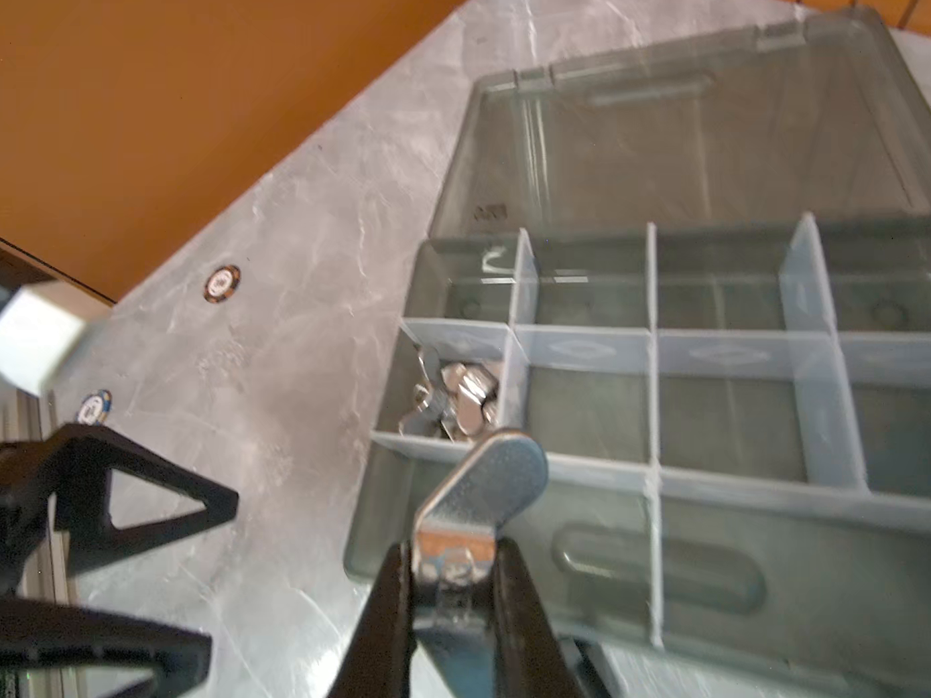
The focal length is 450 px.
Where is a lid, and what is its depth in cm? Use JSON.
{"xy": [759, 122], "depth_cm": 32.2}
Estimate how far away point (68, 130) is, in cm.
43.2
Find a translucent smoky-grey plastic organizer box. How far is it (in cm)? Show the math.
Position in the image: (718, 262)
Endpoints: (719, 663), (875, 18)
Size in the image = √((875 - 719)² + (663 - 18)²) = 664 px
Physical size ≈ 40.1 cm
Distance from the camera = focal length · physical size / size in the image = 450 · 40.1 / 664 = 27.2 cm
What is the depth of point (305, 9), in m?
0.50
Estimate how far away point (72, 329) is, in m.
0.15
